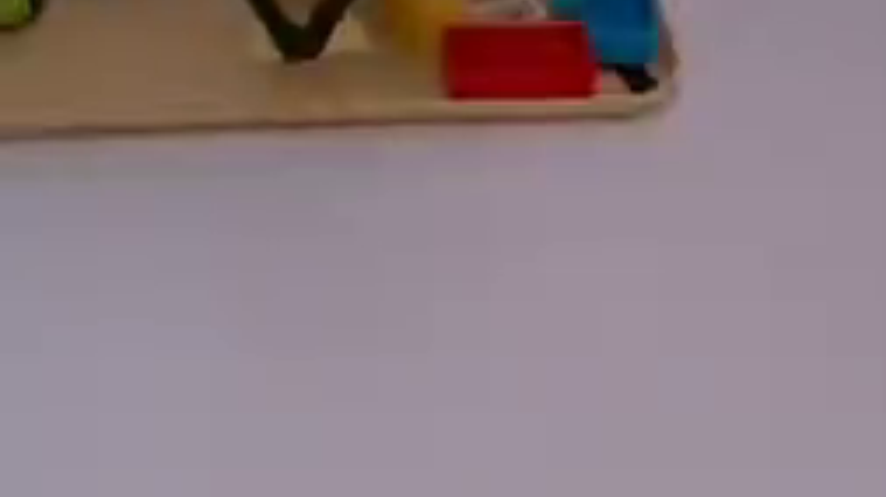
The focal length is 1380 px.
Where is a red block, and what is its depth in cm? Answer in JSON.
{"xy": [527, 57], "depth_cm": 60.4}
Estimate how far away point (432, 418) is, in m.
0.512
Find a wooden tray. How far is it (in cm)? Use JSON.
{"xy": [162, 54], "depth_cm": 59.4}
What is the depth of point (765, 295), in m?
0.575
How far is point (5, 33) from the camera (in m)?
0.585
